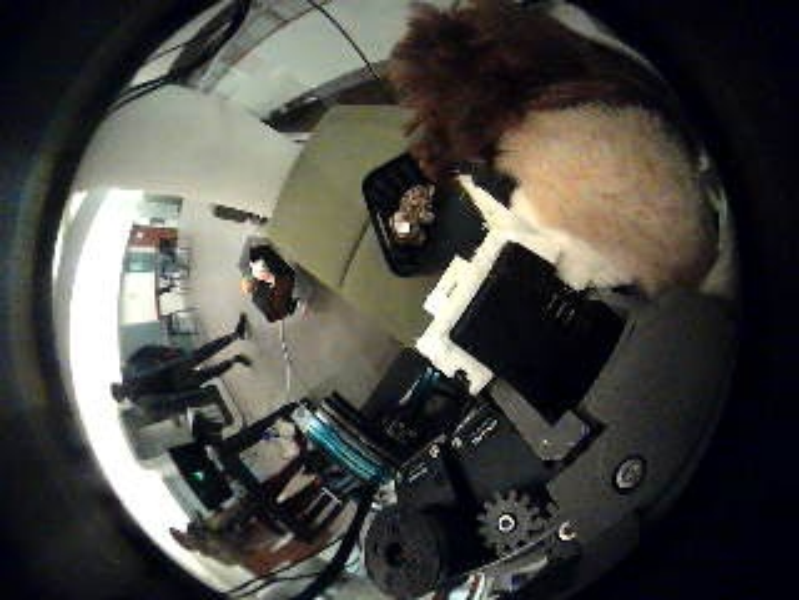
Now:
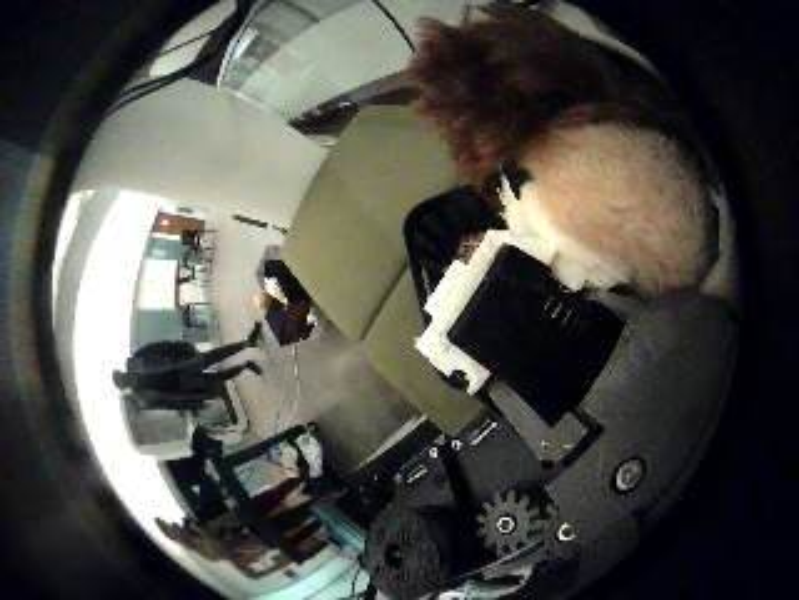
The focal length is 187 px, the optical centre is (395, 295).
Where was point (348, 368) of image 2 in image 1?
[333, 337]
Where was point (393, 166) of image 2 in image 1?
[355, 152]
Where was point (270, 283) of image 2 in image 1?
[256, 267]
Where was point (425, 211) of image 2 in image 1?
[375, 176]
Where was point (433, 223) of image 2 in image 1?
[382, 185]
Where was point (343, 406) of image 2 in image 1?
[332, 375]
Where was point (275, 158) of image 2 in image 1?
[256, 154]
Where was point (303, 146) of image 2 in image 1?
[278, 142]
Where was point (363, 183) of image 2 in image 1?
[333, 167]
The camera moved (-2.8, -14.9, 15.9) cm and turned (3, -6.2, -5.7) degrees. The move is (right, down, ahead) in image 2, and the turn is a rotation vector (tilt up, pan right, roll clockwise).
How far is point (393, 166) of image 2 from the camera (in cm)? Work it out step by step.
Match in image 1: (355, 152)
Lens distortion: too large to triangulate
Estimated depth ≈ 49.6 cm
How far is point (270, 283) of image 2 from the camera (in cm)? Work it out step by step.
Match in image 1: (256, 267)
Lens distortion: too large to triangulate
Estimated depth ≈ 103.9 cm
